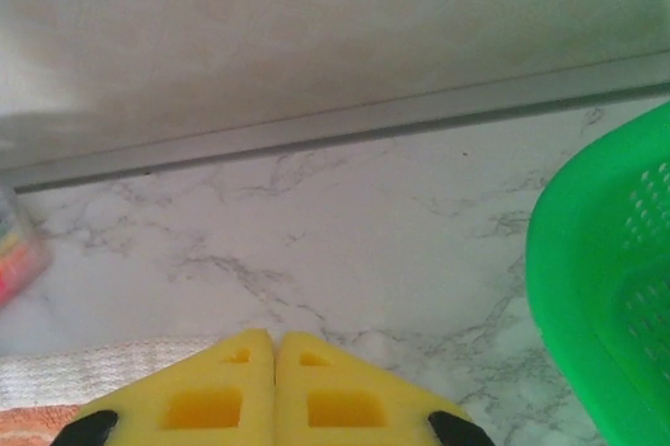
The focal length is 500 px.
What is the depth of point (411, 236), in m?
0.308
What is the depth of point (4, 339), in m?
0.396
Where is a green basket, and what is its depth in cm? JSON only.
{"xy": [604, 226], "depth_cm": 21.4}
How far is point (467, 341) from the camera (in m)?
0.274
